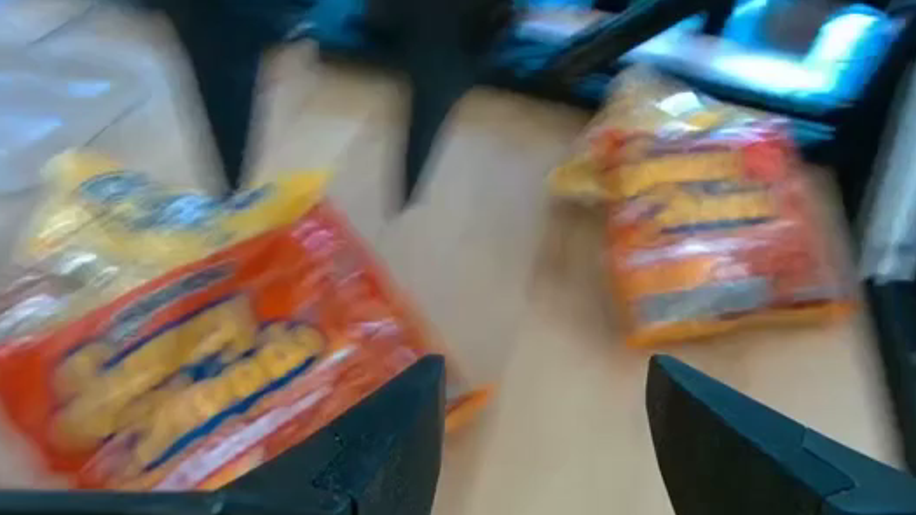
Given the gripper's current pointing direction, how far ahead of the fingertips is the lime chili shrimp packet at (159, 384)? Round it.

approximately 0.08 m

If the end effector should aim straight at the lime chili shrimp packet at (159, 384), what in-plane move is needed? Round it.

0.13 m left / 0.05 m down

